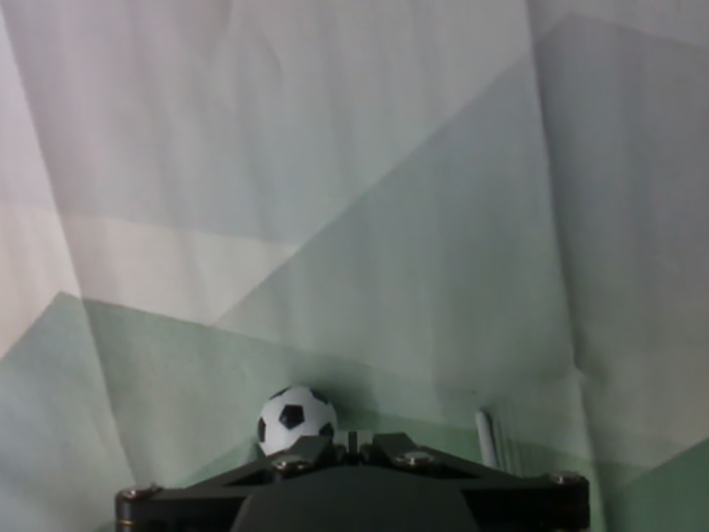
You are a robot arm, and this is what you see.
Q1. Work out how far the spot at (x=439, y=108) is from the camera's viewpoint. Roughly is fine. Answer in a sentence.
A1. I'd estimate 28 cm.

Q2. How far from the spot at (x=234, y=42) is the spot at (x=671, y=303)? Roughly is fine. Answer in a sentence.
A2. They're about 22 cm apart.

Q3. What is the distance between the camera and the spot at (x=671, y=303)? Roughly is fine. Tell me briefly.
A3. 29 cm from the camera.

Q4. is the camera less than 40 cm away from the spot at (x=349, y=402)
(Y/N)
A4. Y.

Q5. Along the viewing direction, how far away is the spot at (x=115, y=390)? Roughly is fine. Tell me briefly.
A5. Around 32 cm.

